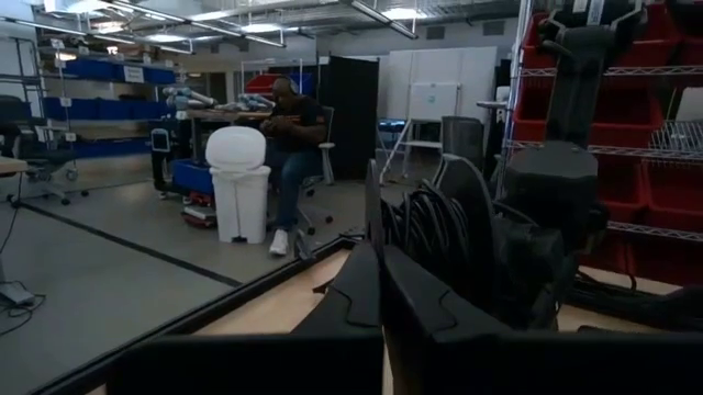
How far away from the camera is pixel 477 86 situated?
394.1cm

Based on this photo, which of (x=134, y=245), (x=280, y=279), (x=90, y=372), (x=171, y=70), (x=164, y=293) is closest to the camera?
(x=90, y=372)

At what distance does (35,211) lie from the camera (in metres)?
3.372

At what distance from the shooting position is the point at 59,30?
4.531 m

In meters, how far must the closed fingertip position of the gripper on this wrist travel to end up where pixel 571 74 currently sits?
0.344

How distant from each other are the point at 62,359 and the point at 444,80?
408.4 centimetres

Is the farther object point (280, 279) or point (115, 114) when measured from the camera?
point (115, 114)

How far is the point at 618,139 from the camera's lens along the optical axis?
1.463m

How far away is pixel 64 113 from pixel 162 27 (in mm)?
1858

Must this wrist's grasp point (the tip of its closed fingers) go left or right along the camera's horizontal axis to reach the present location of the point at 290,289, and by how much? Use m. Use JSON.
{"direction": "left", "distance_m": 0.106}

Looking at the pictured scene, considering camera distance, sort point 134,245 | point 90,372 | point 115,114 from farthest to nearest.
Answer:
point 115,114 → point 134,245 → point 90,372

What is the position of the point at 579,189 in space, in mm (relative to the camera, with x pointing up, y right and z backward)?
(8, 156, -243)

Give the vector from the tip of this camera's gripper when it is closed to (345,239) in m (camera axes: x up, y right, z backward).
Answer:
(-0.059, -0.026, -0.594)

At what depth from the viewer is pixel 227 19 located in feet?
16.923

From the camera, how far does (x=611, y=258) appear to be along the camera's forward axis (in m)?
1.546

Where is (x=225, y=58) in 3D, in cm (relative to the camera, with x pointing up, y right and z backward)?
(212.9, -192.0, -530.4)

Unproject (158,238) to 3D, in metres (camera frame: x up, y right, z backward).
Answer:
(-0.306, -1.561, -2.829)

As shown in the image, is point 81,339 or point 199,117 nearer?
point 81,339

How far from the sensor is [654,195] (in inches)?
60.02

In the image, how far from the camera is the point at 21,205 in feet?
11.398

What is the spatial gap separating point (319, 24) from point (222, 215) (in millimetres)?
3618

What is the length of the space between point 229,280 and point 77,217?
2075 mm

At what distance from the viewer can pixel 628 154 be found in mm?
1451

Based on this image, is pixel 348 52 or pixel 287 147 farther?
pixel 348 52

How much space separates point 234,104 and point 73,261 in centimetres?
189.4

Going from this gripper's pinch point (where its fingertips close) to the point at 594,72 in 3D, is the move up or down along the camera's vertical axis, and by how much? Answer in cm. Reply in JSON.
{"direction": "up", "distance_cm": 14.2}

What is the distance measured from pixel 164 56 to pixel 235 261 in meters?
4.279
